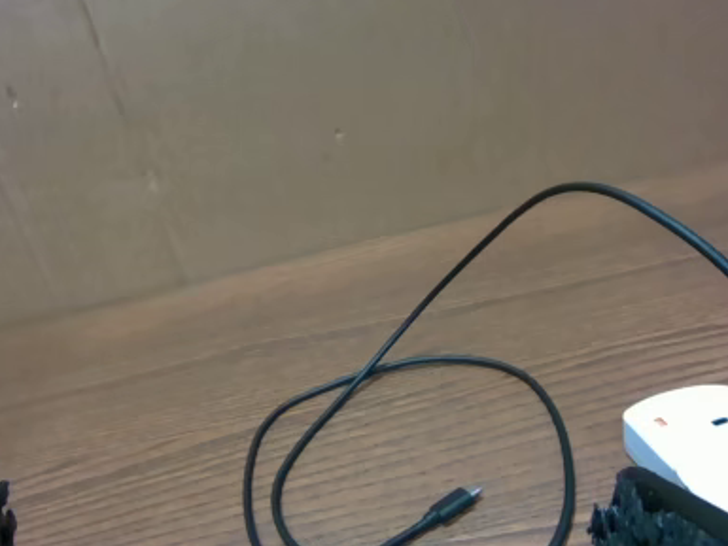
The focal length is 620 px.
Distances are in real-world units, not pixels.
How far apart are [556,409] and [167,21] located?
456 mm

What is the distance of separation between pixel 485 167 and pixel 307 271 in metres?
0.203

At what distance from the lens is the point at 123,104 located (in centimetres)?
56.7

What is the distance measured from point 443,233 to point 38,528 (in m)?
0.420

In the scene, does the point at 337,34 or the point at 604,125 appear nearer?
the point at 337,34

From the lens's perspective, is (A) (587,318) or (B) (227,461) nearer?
(B) (227,461)

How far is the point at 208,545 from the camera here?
32.8cm

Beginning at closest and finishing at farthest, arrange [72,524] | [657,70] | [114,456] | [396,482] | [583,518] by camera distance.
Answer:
[583,518] < [396,482] < [72,524] < [114,456] < [657,70]

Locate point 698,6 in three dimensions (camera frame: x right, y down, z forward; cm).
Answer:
(29.8, -23.9, 57.0)

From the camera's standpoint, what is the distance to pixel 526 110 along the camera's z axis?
597 mm

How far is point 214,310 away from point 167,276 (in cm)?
10.3

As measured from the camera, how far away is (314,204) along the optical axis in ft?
2.035

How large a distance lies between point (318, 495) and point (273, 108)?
0.372m

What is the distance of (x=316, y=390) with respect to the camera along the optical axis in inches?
16.82

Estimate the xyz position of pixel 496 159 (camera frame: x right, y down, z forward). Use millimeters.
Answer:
(129, -112, 615)

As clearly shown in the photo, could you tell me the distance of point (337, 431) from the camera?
387 millimetres

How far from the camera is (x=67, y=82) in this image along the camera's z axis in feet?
1.819

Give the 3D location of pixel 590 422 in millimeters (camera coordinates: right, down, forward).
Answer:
(124, 83, 349)

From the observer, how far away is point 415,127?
23.46 inches

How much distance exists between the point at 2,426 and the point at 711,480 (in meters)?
0.489

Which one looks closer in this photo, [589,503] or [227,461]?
[589,503]

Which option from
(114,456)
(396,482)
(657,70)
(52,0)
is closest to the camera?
(396,482)

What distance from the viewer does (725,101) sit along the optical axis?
1.992 feet
